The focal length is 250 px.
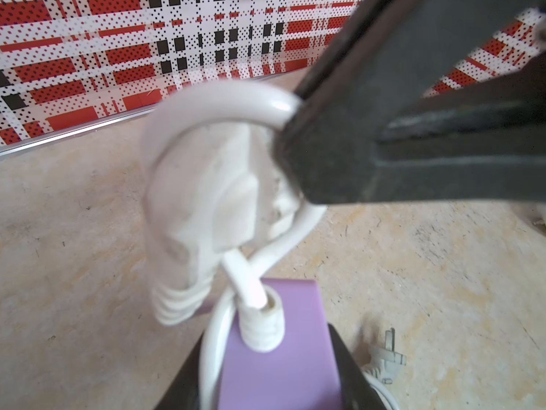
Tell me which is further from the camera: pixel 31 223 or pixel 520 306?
pixel 520 306

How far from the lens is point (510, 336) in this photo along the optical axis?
310 mm

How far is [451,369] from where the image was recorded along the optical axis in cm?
28.0

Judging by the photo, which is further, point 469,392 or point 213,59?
point 213,59

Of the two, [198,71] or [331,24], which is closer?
[198,71]

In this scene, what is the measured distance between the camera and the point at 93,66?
37.6 cm

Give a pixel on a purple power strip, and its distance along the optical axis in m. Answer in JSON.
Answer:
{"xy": [278, 366], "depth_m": 0.068}

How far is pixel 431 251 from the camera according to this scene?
0.36 m

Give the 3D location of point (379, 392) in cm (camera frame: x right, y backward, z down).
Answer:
(9.3, -22.4, 15.4)

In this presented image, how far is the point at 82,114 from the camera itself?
16.18 inches

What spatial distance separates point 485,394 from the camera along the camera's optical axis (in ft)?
0.90

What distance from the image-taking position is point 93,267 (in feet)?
0.91

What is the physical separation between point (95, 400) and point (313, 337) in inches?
10.05

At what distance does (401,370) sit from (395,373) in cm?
3.0

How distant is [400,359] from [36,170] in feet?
1.62

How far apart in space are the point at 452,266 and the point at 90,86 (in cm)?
60.8

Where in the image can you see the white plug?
[209, 193]

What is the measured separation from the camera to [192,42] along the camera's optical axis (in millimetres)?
445

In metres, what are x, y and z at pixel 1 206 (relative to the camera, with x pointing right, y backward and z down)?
(-0.335, -0.296, 0.001)

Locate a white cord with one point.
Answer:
(216, 98)
